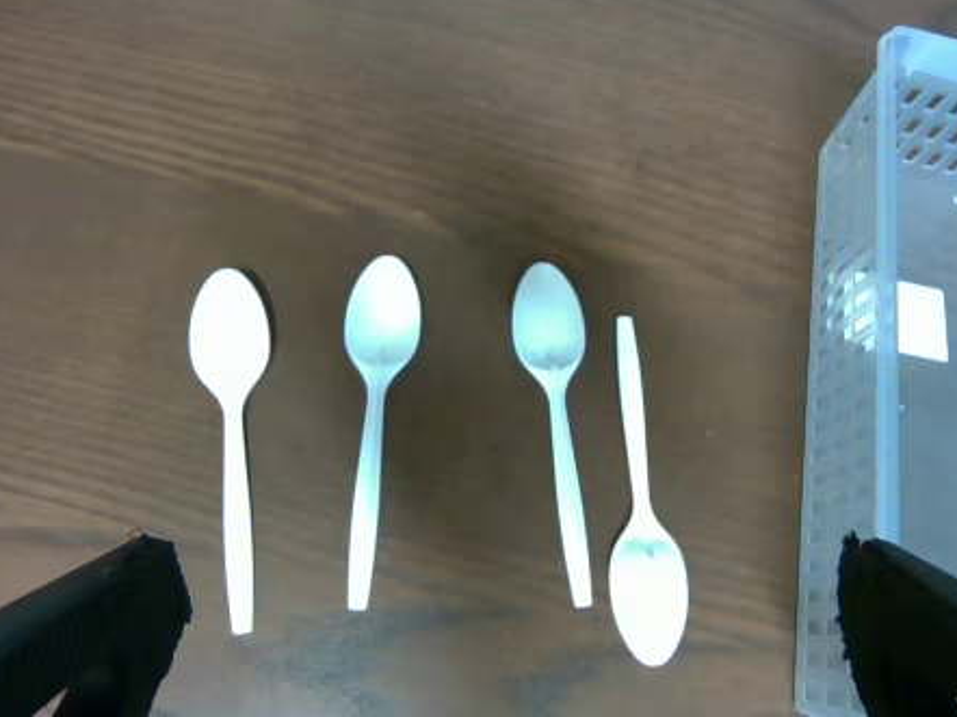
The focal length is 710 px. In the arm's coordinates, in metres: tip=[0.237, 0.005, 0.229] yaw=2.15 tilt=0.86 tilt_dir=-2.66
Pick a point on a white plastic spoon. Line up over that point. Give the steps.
White plastic spoon: at (230, 334)
Spot straight below the gripper: (437, 606)
Error right in the image ≈ -0.106 m
Error up in the image ≈ 0.121 m
Image right, in the arm's axes = (cos(yaw), sin(yaw)) = (cos(2.15), sin(2.15)) = (-0.547, 0.837)
Image up, in the arm's axes = (-sin(yaw), cos(yaw)) = (-0.837, -0.547)
Move = error right · image right + error up · image up = -0.106 · (-0.547, 0.837) + 0.121 · (-0.837, -0.547) = (-0.043, -0.155) m
New position = tip + move = (0.237, 0.005) + (-0.043, -0.155) = (0.194, -0.150) m
Distance to move = √((-0.043)² + (-0.155)²) = 0.161 m
Lined up to begin with (within 0.02 m)? 0.161 ≥ 0.02, so no
